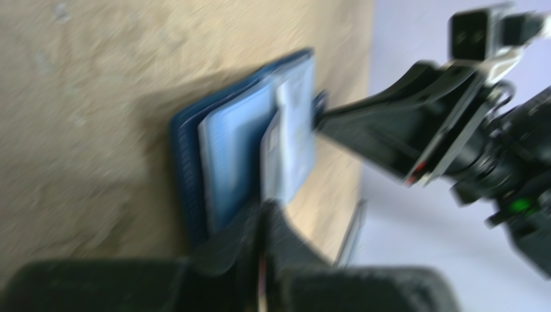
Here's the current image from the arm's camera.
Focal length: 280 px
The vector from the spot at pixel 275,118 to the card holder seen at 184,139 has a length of 6.3 centimetres.
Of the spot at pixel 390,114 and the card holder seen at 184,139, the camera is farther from the spot at pixel 390,114.
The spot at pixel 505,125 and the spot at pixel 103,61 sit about 30.2 centimetres from each other.
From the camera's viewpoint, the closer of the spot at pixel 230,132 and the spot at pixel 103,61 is the spot at pixel 103,61.
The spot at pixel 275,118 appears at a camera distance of 15.7 centimetres.
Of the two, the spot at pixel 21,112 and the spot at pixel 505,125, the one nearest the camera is the spot at pixel 21,112.
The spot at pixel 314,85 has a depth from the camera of 24.7 centimetres.
